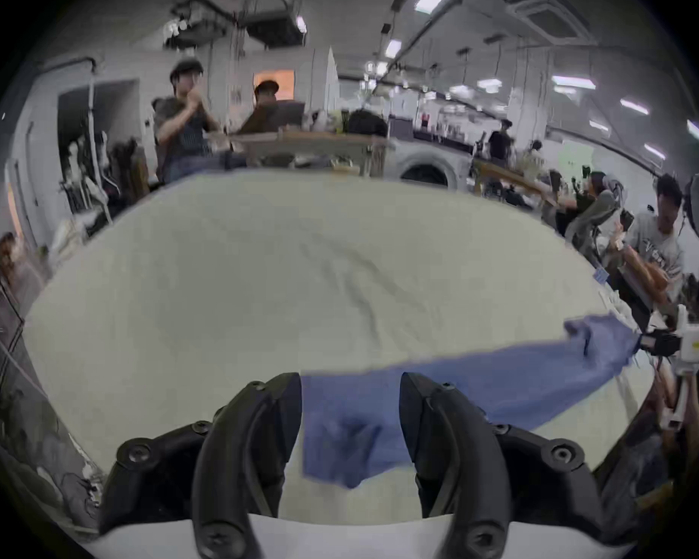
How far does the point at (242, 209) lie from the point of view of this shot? 0.512 meters
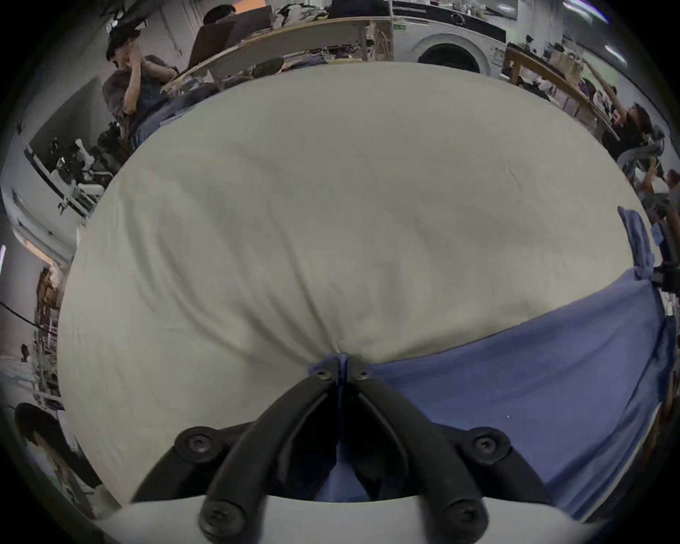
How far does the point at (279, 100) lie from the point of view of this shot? 0.235 meters
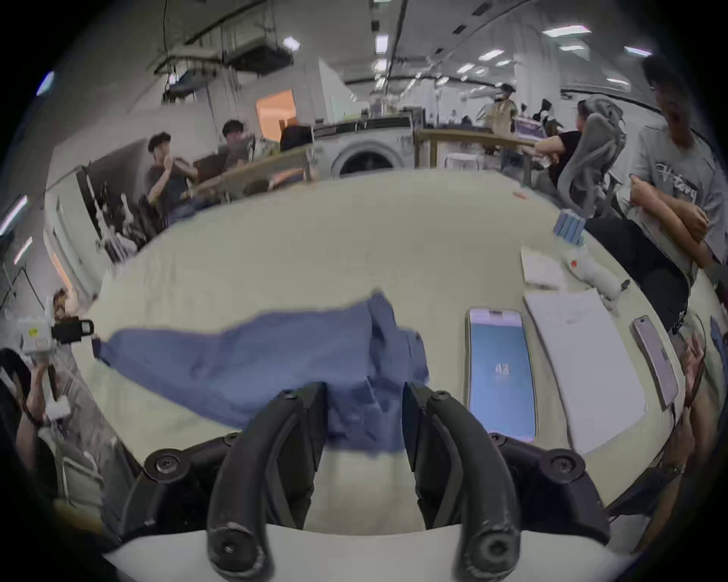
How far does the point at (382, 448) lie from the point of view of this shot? 0.148 meters
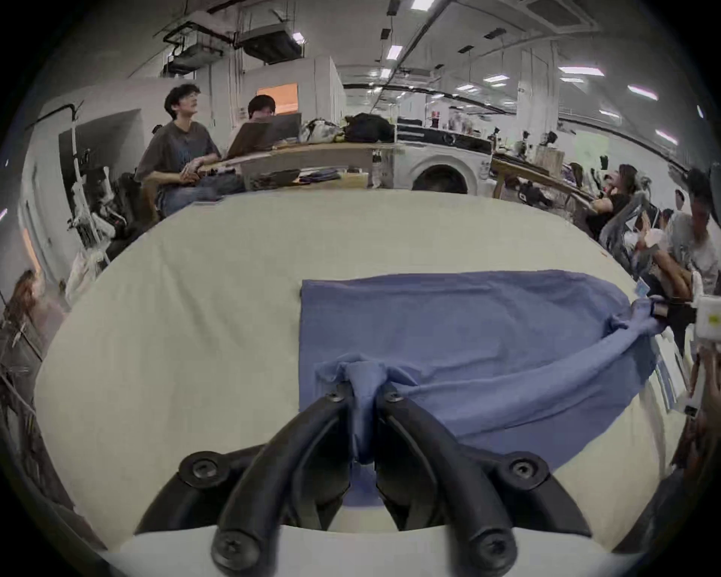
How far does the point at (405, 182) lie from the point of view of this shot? 1.058 meters
